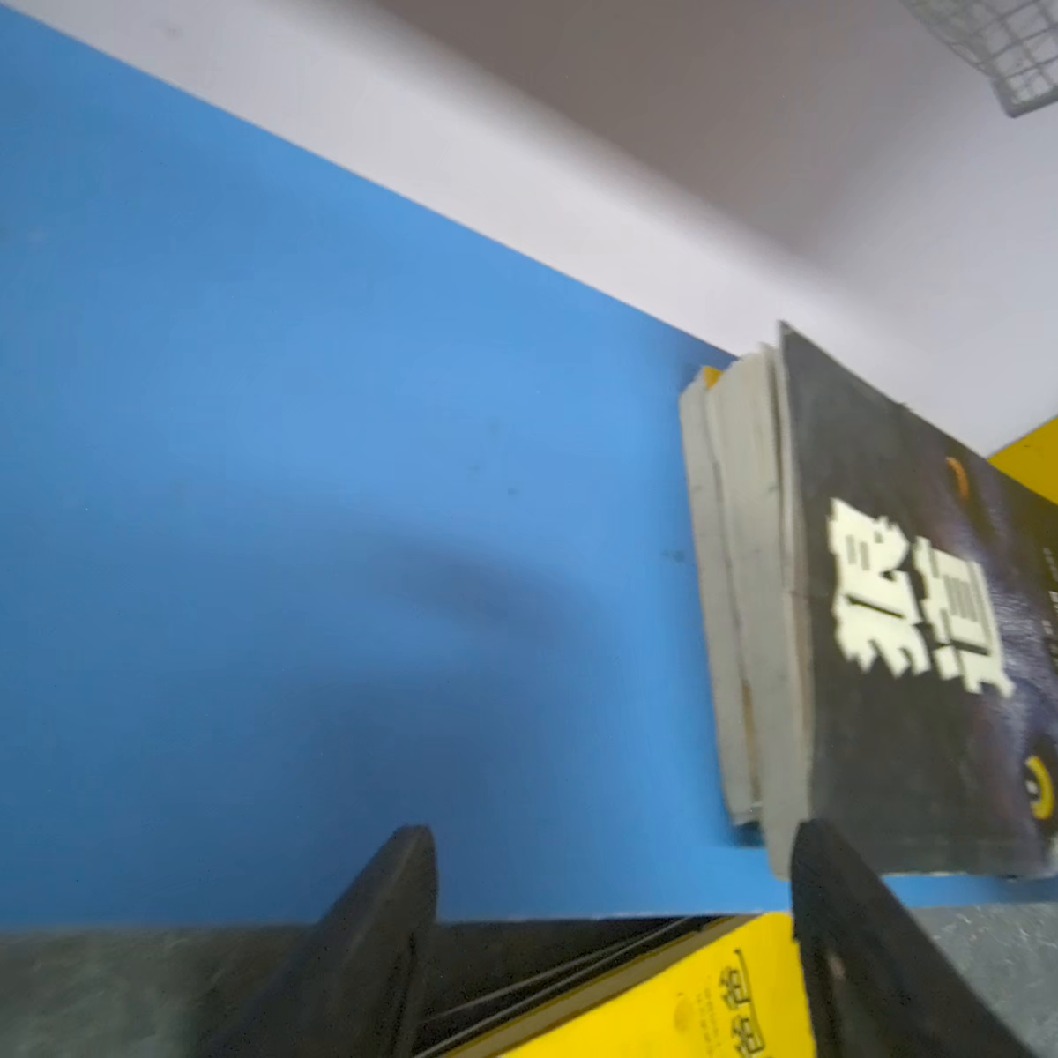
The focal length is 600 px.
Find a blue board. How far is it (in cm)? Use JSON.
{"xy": [219, 538], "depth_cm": 13.2}
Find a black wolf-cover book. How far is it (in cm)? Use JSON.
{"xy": [994, 758], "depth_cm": 18.2}
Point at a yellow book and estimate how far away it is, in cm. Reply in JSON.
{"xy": [725, 1004], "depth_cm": 23.2}
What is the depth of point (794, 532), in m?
0.163
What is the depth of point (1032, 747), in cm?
19.4
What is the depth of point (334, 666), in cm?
13.1
